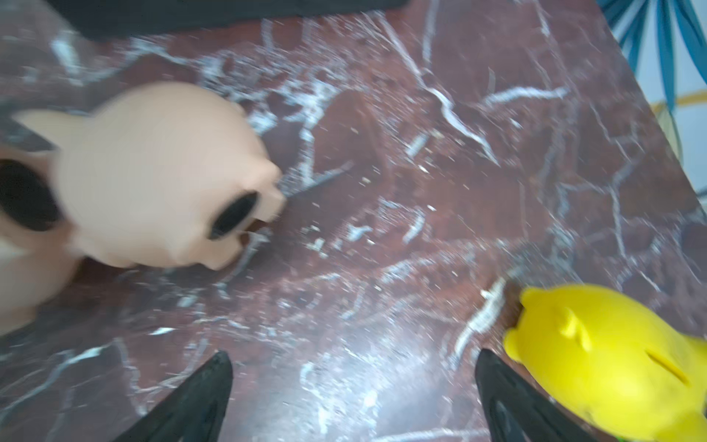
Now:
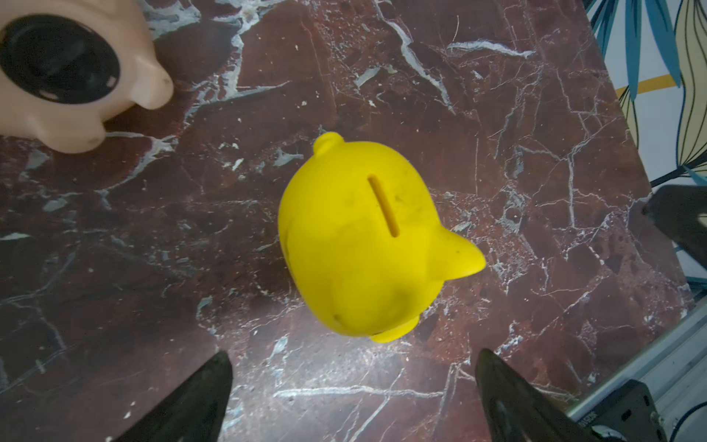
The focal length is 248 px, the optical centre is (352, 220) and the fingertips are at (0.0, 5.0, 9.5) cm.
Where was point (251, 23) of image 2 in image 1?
[315, 116]
